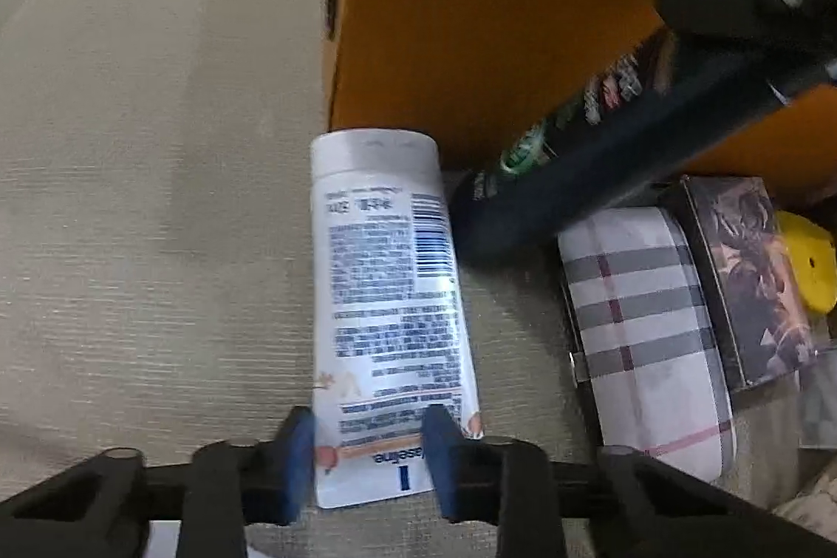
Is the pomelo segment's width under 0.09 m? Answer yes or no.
not in frame
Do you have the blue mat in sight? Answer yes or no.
no
From this vantage point, how far off is the dark carton, in metres? Round it.
0.17
Where in the image can you see a checked case?
column 646, row 326
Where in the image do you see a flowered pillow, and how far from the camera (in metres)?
no flowered pillow in view
How broad is the white tube, in metres? Round it.
0.04
